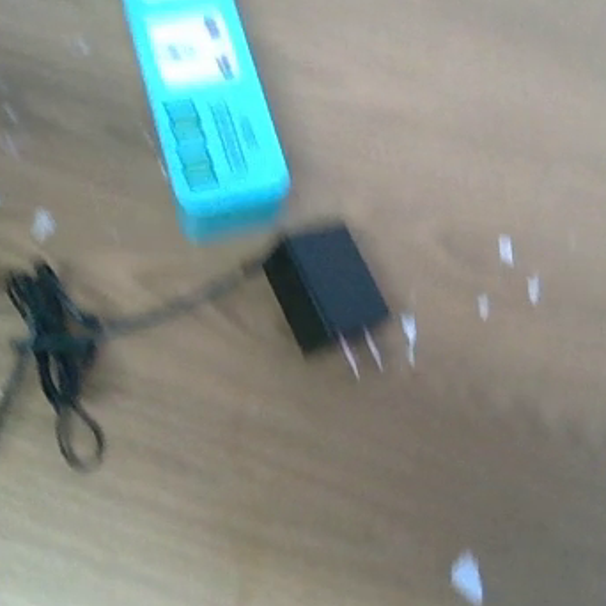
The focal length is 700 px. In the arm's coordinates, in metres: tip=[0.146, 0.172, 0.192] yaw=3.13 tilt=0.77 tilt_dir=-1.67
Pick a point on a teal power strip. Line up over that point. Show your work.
Teal power strip: at (225, 165)
Where the gripper would land: (267, 565)
Gap right in the image ≈ -0.021 m
Gap up in the image ≈ 0.160 m
Image right, in the arm's axes = (cos(yaw), sin(yaw)) = (cos(3.13), sin(3.13)) = (-1.000, 0.012)
Image up, in the arm's axes = (-sin(yaw), cos(yaw)) = (-0.012, -1.000)
Move = gap right × image right + gap up × image up = -0.021 × (-1.000, 0.012) + 0.160 × (-0.012, -1.000) = (0.019, -0.160) m
New position = tip + move = (0.146, 0.172) + (0.019, -0.160) = (0.165, 0.012) m
Distance to move = √(0.019² + (-0.160)²) = 0.161 m
Lined up before the move (within 0.02 m)? 0.161 ≥ 0.02, so no
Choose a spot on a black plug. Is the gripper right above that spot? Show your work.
Black plug: at (321, 279)
Where the gripper would land: (267, 565)
Gap right in the image ≈ 0.019 m
Gap up in the image ≈ 0.108 m
Image right, in the arm's axes = (cos(yaw), sin(yaw)) = (cos(3.13), sin(3.13)) = (-1.000, 0.012)
Image up, in the arm's axes = (-sin(yaw), cos(yaw)) = (-0.012, -1.000)
Move = gap right × image right + gap up × image up = 0.019 × (-1.000, 0.012) + 0.108 × (-0.012, -1.000) = (-0.020, -0.108) m
New position = tip + move = (0.146, 0.172) + (-0.020, -0.108) = (0.126, 0.064) m
Distance to move = √((-0.020)² + (-0.108)²) = 0.110 m
Lined up (within 0.02 m)? 0.110 ≥ 0.02, so no
